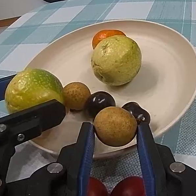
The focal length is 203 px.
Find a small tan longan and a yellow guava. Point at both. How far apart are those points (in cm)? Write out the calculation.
Small tan longan: at (114, 126), depth ≈ 11.4 cm
Yellow guava: at (116, 60), depth ≈ 17.6 cm
Gap across the image ≈ 4.3 cm
Depth gap = 17.6 − 11.4 = 6.2 cm
Straight-line distance = √(gap across the image² + depth gap²) = √(4.3² + 6.2²) = 7.5 cm
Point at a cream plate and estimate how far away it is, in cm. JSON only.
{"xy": [174, 63], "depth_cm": 21.0}
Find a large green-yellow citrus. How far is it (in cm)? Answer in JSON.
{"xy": [32, 88], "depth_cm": 13.9}
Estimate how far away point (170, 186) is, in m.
0.070
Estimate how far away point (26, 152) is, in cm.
17.2
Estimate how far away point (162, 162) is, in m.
0.084
